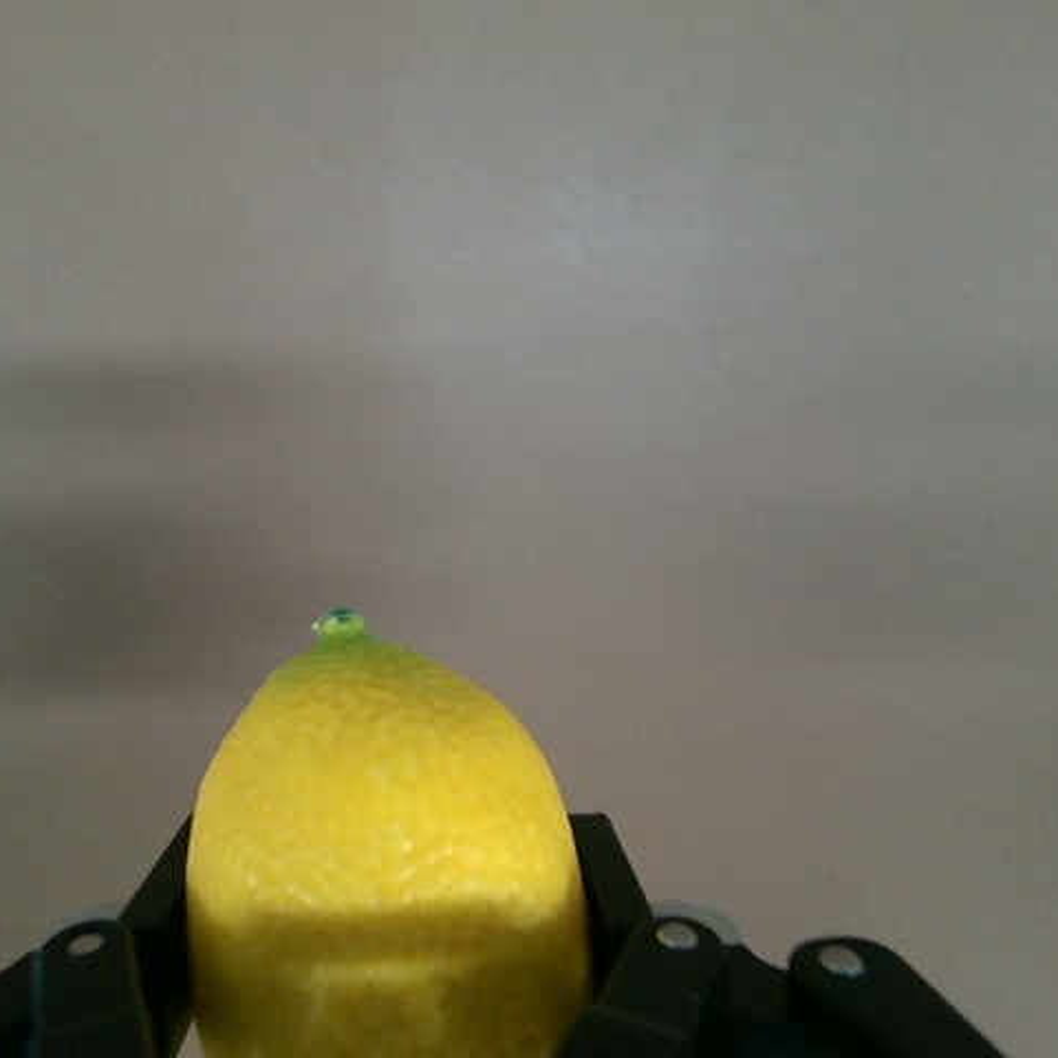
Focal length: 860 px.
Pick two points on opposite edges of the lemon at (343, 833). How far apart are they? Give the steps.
Physical span ≈ 5.6 cm
Edges: (192, 833), (569, 833)
Apparent span = 569 - 192 = 377 px
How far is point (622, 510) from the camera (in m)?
0.391
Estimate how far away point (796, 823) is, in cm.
44.4
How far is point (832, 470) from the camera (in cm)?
39.7
